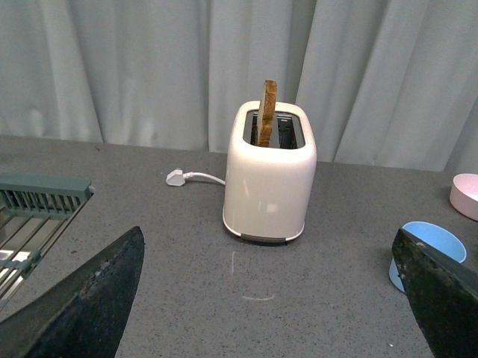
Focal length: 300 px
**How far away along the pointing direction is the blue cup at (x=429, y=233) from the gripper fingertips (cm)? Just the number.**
25.0

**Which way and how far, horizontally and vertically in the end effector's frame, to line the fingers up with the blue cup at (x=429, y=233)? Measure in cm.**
26.1 right; 20.5 down

